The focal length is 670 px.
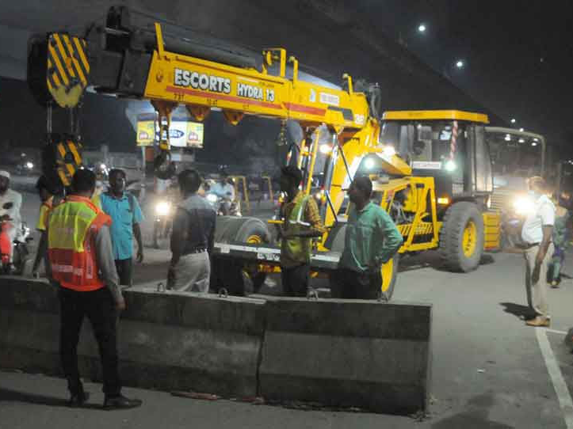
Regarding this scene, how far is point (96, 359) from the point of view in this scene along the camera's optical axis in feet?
19.4

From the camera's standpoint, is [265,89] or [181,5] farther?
[181,5]

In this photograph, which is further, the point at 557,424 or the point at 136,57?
the point at 136,57

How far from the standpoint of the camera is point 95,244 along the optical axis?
5.12 meters

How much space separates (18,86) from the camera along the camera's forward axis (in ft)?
181

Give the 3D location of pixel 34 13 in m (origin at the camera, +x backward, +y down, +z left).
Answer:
(-21.03, -6.35, 7.93)

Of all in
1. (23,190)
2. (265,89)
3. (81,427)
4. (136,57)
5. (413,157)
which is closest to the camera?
(81,427)

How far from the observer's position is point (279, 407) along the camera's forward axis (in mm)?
5480

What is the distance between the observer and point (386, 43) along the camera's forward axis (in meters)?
34.2

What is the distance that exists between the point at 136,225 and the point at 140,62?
190 cm

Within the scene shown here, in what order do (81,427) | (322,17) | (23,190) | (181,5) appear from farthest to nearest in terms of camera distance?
(23,190) → (322,17) → (181,5) → (81,427)

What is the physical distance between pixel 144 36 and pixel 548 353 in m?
5.71

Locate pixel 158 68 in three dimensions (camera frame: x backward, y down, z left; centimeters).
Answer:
(-723, -158, 139)

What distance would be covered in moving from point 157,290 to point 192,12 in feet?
58.7

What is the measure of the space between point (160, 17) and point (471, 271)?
1320 centimetres

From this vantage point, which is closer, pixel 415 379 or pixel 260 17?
pixel 415 379

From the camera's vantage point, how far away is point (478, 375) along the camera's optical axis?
263 inches

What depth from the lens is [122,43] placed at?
7003mm

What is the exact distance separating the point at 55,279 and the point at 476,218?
406 inches

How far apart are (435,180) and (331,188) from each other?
3271 millimetres

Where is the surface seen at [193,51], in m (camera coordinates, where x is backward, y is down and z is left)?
(-7.76, -1.89, 1.07)

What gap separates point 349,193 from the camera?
261 inches

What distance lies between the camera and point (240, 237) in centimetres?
995
